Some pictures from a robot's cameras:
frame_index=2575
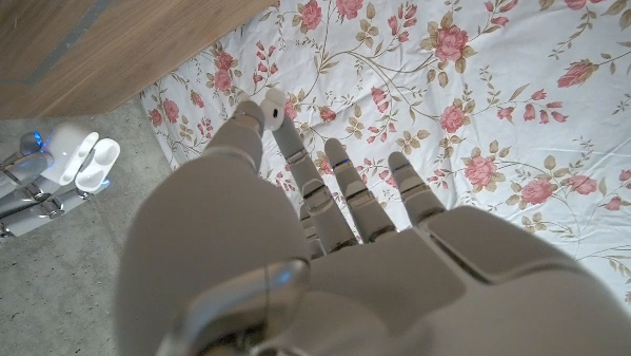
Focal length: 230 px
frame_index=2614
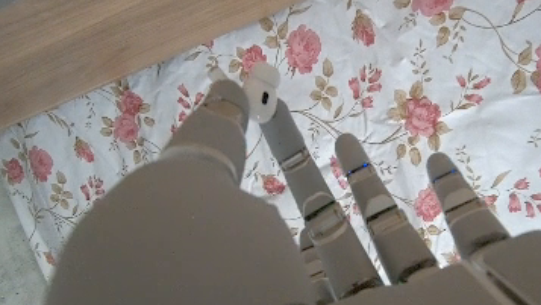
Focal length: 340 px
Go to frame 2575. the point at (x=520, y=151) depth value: 46 centimeters.
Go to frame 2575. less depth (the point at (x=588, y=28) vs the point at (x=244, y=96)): The point at (x=588, y=28).
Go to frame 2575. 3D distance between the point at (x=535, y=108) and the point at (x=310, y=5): 47 centimeters.
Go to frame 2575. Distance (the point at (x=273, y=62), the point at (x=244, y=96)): 12 centimeters.
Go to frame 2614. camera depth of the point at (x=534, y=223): 45 centimeters.
